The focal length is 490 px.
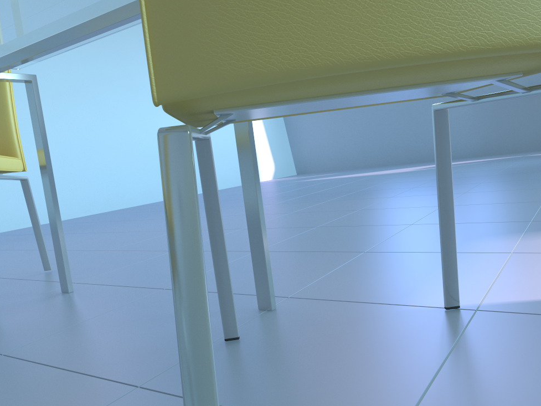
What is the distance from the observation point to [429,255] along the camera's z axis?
1.17 metres

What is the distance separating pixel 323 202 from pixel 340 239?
1097 mm

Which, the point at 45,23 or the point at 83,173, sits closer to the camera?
the point at 45,23

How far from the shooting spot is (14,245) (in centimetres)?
245

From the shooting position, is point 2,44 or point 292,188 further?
point 292,188

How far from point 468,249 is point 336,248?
0.35m

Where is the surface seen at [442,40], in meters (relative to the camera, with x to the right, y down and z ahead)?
(0.12, -0.11, 0.33)

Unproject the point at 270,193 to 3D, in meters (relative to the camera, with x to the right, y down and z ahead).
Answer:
(0.00, -0.07, 3.67)

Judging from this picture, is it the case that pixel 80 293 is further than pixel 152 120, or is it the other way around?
pixel 152 120

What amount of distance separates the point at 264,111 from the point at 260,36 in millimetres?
156

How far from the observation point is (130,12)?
2.83ft

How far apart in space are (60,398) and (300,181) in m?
4.00

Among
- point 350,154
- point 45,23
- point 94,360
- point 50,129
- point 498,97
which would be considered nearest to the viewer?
point 498,97

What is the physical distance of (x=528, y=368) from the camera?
574mm

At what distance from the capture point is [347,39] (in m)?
0.33

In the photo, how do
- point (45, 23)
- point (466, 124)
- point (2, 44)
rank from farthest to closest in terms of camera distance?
point (466, 124) > point (2, 44) > point (45, 23)

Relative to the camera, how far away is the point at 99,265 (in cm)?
160

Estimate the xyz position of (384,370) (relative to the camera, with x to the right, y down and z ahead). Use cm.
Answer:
(14, 21, 61)

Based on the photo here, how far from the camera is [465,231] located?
140 centimetres

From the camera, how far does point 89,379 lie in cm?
70

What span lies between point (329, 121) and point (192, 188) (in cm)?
554

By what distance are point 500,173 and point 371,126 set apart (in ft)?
8.57

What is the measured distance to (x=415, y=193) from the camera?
2.50 metres
